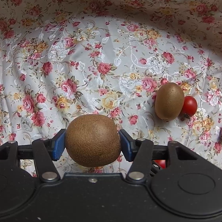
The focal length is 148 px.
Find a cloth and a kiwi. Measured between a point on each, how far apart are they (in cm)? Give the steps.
Cloth: at (72, 64), depth ≈ 25.1 cm
Kiwi: at (93, 140), depth ≈ 11.7 cm
Gap in the image plane ≈ 10.0 cm
Depth gap = 25.1 - 11.7 = 13.4 cm
Straight-line distance = √(gap in the image plane² + depth gap²) = √(10.0² + 13.4²) = 16.7 cm
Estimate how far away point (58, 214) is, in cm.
3.8
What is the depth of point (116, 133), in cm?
12.8
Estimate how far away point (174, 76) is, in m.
0.241
